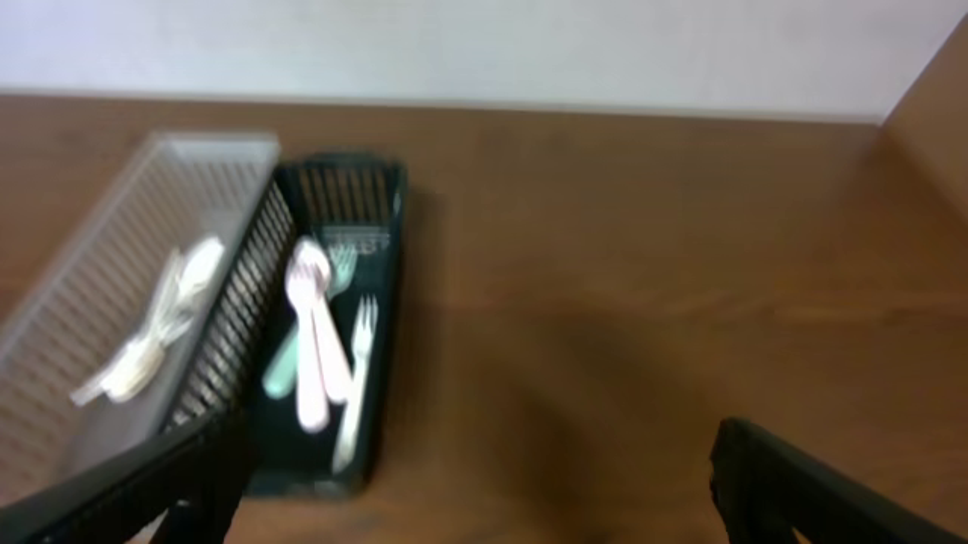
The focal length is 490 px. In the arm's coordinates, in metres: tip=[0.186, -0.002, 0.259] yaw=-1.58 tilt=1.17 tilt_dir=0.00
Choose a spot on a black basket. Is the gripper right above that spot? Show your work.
Black basket: at (335, 195)
Spot straight below the gripper: below the picture
Error right in the picture ≈ -0.146 m
Error up in the picture ≈ 0.335 m
Picture right, in the arm's axes = (cos(yaw), sin(yaw)) = (cos(-1.58), sin(-1.58)) = (-0.009, -1.000)
Picture up, in the arm's axes = (-sin(yaw), cos(yaw)) = (1.000, -0.009)
Move = error right × picture right + error up × picture up = -0.146 × (-0.009, -1.000) + 0.335 × (1.000, -0.009) = (0.336, 0.143) m
New position = tip + move = (0.186, -0.002) + (0.336, 0.143) = (0.522, 0.141) m
Length of the move = √(0.336² + 0.143²) = 0.365 m
Lined up (within 0.02 m)? 0.365 ≥ 0.02, so no
